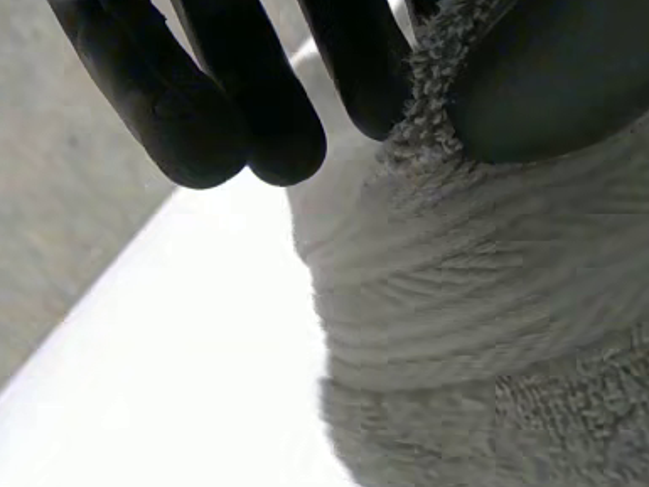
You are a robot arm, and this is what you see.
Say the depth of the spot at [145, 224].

65.7 cm

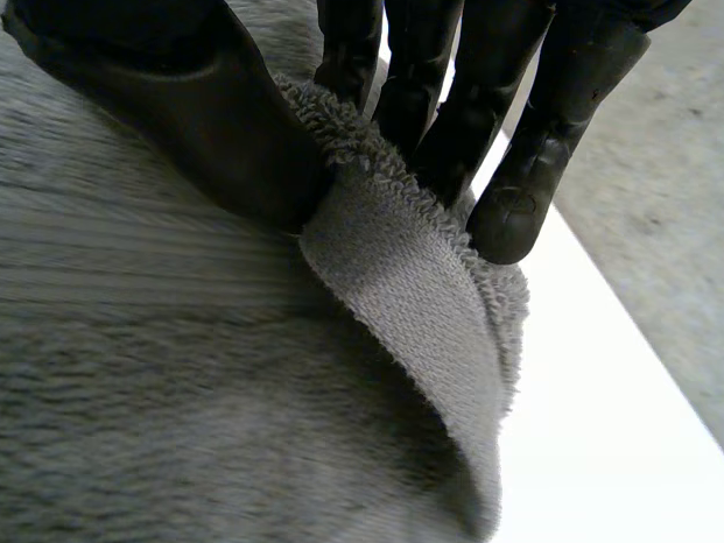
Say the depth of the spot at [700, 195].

48.2 cm

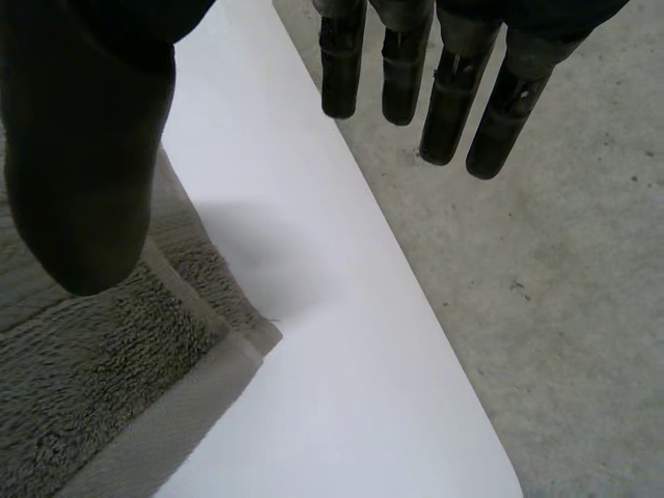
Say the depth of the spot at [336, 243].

39.5 cm

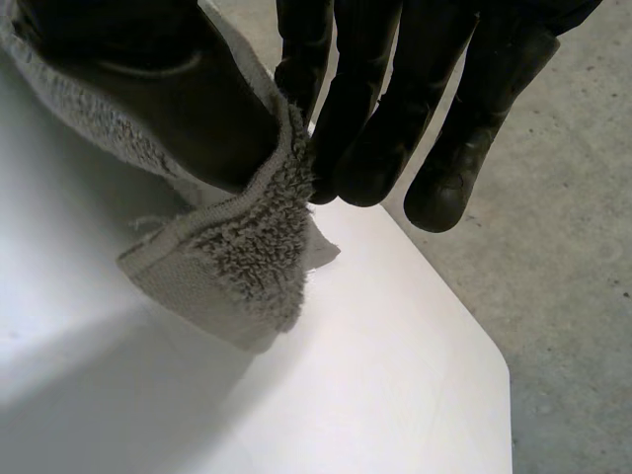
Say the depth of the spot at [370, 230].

60.9 cm

